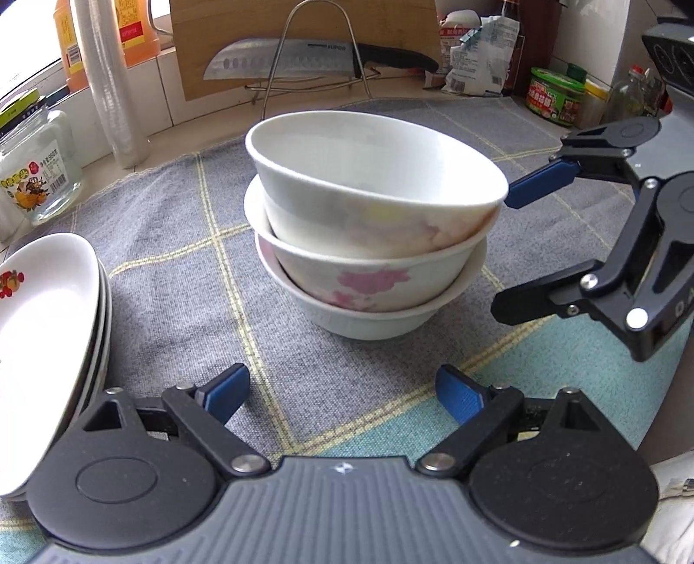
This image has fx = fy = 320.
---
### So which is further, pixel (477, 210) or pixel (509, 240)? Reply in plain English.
Pixel (509, 240) is deeper.

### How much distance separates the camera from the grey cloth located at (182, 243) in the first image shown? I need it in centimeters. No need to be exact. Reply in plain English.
Looks like 22 cm.

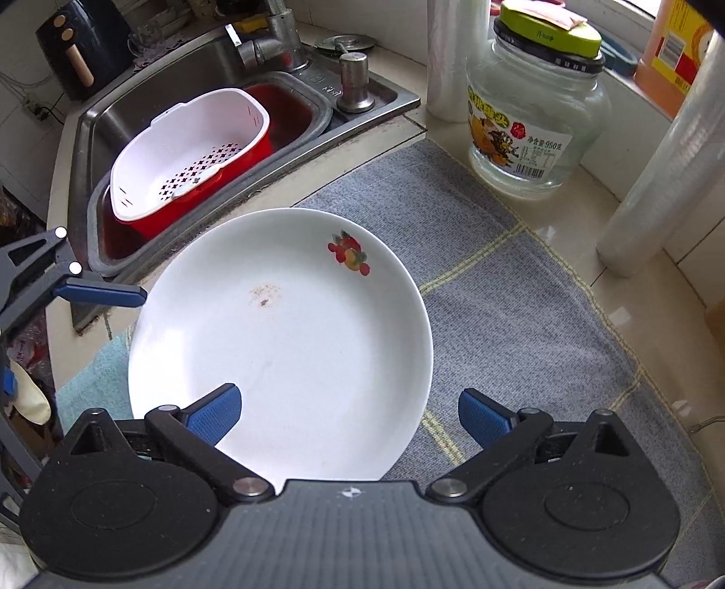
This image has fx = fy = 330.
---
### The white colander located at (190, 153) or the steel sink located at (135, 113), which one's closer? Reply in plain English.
Should be the white colander.

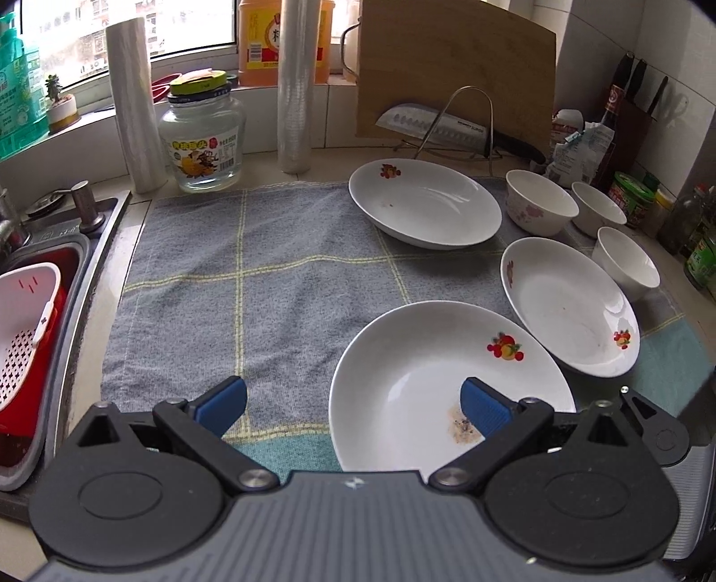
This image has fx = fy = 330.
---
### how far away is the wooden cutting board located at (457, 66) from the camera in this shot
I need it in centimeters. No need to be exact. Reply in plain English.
The wooden cutting board located at (457, 66) sits about 38 cm away.

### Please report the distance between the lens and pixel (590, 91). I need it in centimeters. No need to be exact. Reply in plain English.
Close to 47 cm.

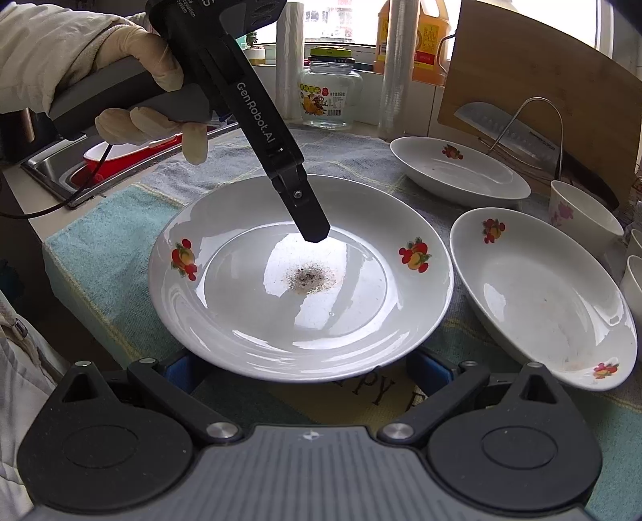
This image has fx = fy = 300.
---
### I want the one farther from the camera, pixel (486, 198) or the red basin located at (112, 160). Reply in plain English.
The farther one is the red basin located at (112, 160).

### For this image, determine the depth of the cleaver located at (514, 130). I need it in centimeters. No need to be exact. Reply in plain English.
It's about 33 cm away.

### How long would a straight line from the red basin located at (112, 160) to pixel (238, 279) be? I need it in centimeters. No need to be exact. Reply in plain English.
About 37 cm.

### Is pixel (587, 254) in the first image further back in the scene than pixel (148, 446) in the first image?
Yes

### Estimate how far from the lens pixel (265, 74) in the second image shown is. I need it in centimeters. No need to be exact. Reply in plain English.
About 38 cm from the camera.

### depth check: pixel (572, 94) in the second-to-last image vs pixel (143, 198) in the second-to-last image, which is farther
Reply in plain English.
I'd go with pixel (572, 94) in the second-to-last image.

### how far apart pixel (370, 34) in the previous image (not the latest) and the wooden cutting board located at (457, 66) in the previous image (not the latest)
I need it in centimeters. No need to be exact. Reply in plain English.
I get 14 cm.

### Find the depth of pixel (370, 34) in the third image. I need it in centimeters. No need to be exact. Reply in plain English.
About 33 cm.

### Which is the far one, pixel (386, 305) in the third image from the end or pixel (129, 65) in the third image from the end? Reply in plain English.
Pixel (129, 65) in the third image from the end is the more distant one.

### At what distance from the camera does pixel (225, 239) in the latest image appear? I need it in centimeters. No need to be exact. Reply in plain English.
Its depth is about 19 cm.

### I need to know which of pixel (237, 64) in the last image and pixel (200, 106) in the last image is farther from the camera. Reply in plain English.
That would be pixel (200, 106) in the last image.

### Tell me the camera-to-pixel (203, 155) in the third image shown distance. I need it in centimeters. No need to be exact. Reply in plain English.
It's 35 cm away.

